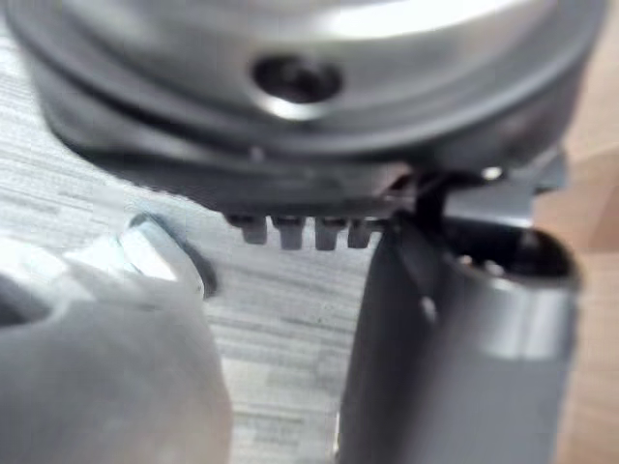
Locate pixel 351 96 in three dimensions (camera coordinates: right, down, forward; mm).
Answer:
(5, -24, 45)

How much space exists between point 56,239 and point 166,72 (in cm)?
57.5

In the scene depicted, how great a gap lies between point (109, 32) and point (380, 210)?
5.5cm

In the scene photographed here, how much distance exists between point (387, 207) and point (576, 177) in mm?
438

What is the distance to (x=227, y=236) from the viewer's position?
1.770 ft

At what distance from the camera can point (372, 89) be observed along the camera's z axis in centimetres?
4.5

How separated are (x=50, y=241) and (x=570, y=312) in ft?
2.044

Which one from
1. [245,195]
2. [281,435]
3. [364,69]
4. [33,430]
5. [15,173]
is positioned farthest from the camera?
[281,435]

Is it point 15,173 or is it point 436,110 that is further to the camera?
point 15,173

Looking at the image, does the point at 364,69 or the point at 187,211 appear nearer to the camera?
the point at 364,69

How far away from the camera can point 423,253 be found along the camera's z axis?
51mm

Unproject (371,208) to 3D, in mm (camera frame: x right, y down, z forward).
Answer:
(12, -9, 66)

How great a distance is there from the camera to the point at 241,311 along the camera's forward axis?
0.550 metres

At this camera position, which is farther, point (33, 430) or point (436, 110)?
point (33, 430)

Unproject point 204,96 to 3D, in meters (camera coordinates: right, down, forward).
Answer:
(-0.018, -0.024, 0.045)

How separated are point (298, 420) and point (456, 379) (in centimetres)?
64.2

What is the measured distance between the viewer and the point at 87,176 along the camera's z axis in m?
0.465

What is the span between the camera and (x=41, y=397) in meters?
0.099

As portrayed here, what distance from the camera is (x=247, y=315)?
0.553 m

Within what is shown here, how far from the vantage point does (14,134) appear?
433 mm

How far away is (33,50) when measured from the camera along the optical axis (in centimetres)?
4.1

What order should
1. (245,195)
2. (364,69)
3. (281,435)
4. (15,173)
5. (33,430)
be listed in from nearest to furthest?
(364,69)
(245,195)
(33,430)
(15,173)
(281,435)

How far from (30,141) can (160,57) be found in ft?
1.971
